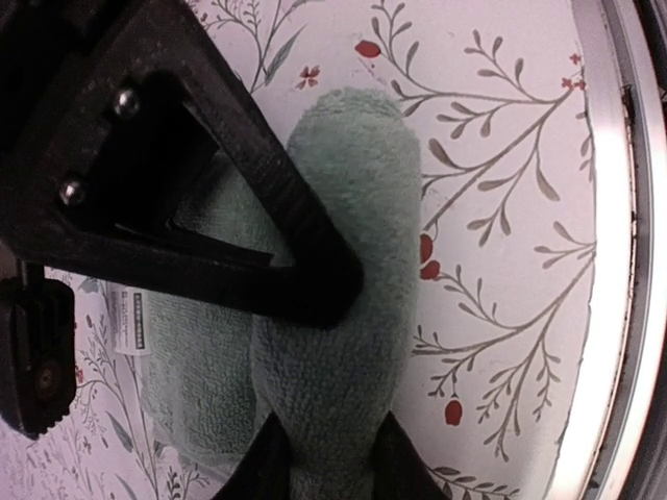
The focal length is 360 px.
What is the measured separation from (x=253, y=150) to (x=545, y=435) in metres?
0.111

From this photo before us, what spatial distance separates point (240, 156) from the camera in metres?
0.066

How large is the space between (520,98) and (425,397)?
98 mm

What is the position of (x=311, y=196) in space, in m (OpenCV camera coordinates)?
(-0.004, -0.010, 0.070)

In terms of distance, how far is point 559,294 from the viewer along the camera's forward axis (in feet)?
0.284

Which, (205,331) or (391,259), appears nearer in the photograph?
(391,259)

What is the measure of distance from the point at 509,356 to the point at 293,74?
12.7cm

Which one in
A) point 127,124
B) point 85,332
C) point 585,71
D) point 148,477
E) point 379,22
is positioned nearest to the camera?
point 127,124

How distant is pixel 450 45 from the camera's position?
0.105 meters

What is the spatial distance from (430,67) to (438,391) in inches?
4.15

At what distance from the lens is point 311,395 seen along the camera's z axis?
75mm

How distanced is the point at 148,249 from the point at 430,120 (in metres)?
0.090

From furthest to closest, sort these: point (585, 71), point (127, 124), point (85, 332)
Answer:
1. point (85, 332)
2. point (585, 71)
3. point (127, 124)

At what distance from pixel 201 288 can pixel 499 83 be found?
10.4cm

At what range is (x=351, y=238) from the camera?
7.5 cm

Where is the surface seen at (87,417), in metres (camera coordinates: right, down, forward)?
(-0.170, 0.120, 0.188)

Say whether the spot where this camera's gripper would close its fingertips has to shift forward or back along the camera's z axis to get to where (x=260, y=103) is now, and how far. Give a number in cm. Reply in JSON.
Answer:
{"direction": "forward", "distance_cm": 4.3}

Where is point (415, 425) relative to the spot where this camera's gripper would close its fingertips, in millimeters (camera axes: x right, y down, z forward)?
(27, 6, 7)

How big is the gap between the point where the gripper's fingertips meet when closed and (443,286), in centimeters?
5.2

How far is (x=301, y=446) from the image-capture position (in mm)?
74

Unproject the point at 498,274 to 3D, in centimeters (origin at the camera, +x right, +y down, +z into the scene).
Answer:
(4.9, 0.8, 9.5)

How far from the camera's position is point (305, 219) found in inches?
2.77

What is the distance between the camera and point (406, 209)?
3.03 inches

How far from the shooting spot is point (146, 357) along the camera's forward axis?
0.149m

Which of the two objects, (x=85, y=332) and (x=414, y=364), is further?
(x=85, y=332)

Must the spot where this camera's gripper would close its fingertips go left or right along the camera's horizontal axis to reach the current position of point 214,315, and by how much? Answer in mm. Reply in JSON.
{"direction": "left", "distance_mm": 40}

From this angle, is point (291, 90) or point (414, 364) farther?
point (291, 90)
